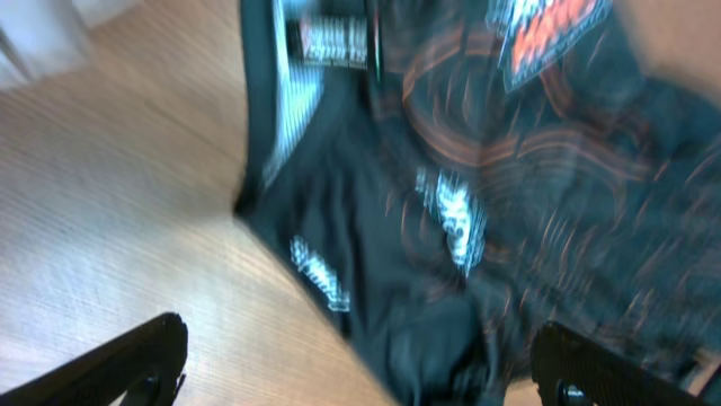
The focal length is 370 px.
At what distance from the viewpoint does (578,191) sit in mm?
300

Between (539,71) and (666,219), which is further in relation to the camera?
(666,219)

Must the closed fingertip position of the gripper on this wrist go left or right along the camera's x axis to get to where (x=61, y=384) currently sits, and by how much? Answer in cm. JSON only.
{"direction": "left", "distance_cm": 4.7}

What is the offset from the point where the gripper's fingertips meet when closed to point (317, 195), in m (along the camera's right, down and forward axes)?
(-0.027, -0.039, 0.132)

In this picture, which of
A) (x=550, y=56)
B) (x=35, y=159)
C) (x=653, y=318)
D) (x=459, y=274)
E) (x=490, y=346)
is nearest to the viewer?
(x=35, y=159)

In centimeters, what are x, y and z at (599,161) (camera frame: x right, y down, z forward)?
(19.5, -3.4, 29.7)

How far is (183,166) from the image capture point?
0.197 meters

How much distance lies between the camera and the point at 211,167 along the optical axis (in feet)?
0.663

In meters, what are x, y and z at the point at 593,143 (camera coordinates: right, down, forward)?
(0.184, -0.048, 0.288)

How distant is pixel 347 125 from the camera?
0.219 meters

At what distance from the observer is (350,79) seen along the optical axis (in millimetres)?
210

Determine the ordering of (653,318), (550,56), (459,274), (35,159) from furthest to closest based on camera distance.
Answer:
(653,318) > (459,274) > (550,56) > (35,159)

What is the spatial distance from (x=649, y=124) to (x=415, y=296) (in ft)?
0.793

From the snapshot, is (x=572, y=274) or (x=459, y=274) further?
(x=572, y=274)

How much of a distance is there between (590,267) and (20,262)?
1.374ft

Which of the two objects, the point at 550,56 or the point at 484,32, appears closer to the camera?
the point at 484,32

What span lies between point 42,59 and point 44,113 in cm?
2.4

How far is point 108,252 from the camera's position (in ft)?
0.654

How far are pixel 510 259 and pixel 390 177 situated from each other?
0.136 meters

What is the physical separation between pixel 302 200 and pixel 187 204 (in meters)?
0.065

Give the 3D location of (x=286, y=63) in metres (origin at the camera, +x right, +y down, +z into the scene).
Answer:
(-0.040, -0.075, 0.197)

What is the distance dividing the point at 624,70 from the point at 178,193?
0.323m

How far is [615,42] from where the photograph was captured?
0.860 feet

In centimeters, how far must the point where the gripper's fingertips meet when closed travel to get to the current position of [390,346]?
21.2

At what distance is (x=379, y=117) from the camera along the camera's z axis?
0.224m

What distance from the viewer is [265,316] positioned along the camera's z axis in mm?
245

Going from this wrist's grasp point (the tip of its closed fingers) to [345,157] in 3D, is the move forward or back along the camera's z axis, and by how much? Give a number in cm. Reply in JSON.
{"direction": "forward", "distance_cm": 13.0}
